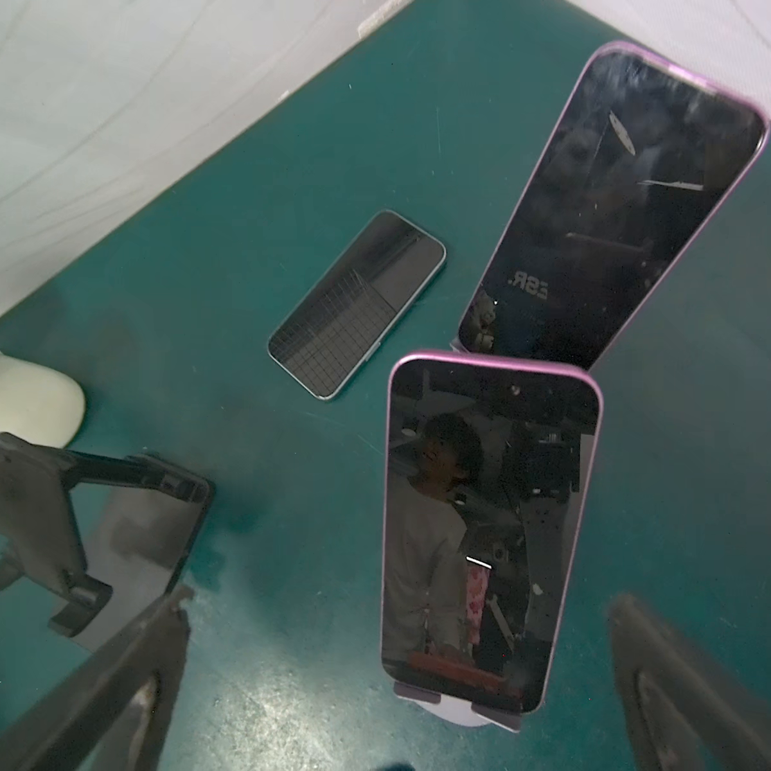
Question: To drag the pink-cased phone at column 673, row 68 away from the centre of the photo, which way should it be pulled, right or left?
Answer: Right

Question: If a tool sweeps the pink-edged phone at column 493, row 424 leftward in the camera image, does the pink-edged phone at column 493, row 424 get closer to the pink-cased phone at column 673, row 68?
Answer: No

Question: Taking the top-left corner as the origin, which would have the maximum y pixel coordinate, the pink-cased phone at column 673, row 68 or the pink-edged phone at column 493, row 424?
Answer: The pink-edged phone

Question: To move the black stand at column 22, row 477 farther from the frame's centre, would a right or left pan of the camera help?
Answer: Right

